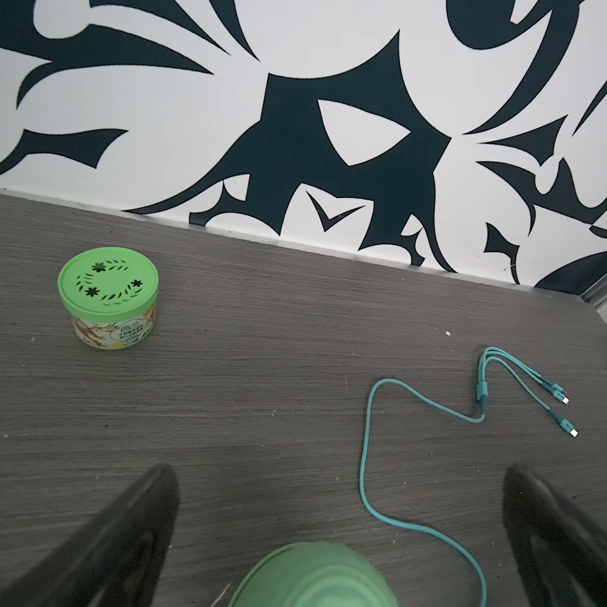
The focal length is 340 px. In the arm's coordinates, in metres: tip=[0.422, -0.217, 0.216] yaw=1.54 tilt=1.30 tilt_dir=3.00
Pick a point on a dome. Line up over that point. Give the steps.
Dome: pixel (311, 579)
Where the gripper would land: (227, 591)
Error right in the picture ≈ 0.020 m
Error up in the picture ≈ -0.008 m (measured parallel to the ground, though from here the point appears above the landing spot)
Picture right, in the arm's axes = (cos(yaw), sin(yaw)) = (cos(1.54), sin(1.54)) = (0.031, 1.000)
Picture up, in the arm's axes = (-sin(yaw), cos(yaw)) = (-1.000, 0.031)
Move = error right × picture right + error up × picture up = 0.020 × (0.031, 1.000) + (-0.008) × (-1.000, 0.031) = (0.009, 0.020) m
Target = tip + move = (0.422, -0.217) + (0.009, 0.020) = (0.431, -0.197) m
Distance to move = √(0.009² + 0.020²) = 0.022 m
Lined up before moving (within 0.02 m)? 0.022 ≥ 0.02, so no
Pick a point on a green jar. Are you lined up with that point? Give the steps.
Green jar: pixel (107, 293)
Where the gripper would land: (227, 591)
Error right in the picture ≈ -0.135 m
Error up in the picture ≈ 0.158 m
Picture right, in the arm's axes = (cos(yaw), sin(yaw)) = (cos(1.54), sin(1.54)) = (0.031, 1.000)
Picture up, in the arm's axes = (-sin(yaw), cos(yaw)) = (-1.000, 0.031)
Move = error right × picture right + error up × picture up = -0.135 × (0.031, 1.000) + 0.158 × (-1.000, 0.031) = (-0.162, -0.130) m
Target = tip + move = (0.422, -0.217) + (-0.162, -0.130) = (0.260, -0.347) m
Distance to move = √((-0.162)² + (-0.130)²) = 0.208 m
Lined up (within 0.02 m)? 0.208 ≥ 0.02, so no
